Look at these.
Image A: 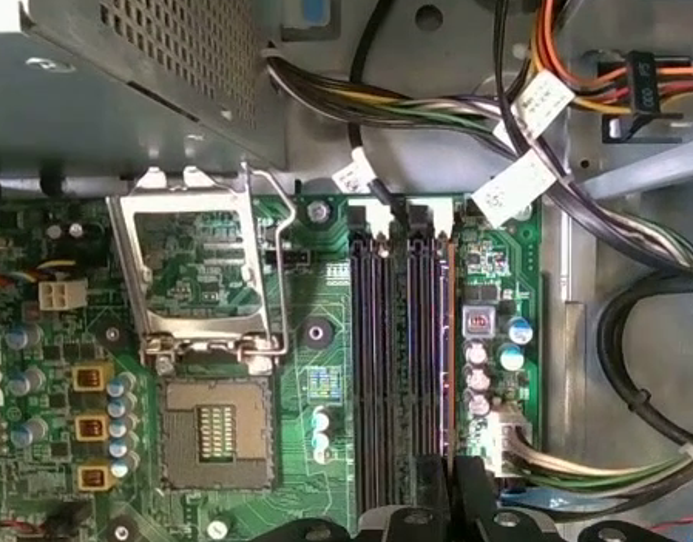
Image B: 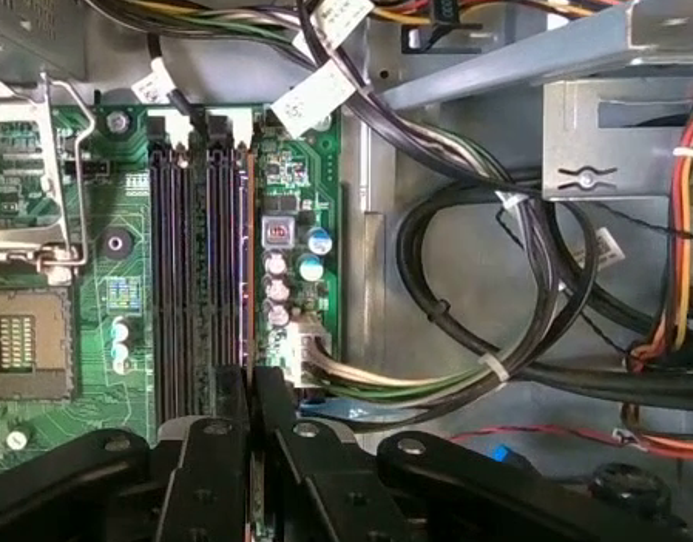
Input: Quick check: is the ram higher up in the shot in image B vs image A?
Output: Yes.
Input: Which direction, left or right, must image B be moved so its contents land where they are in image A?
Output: Right.
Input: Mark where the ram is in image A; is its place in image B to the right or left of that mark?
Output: Left.
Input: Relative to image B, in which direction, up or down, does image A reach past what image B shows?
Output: Up.
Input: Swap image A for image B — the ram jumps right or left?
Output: Left.
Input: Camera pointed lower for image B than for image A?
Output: Yes.
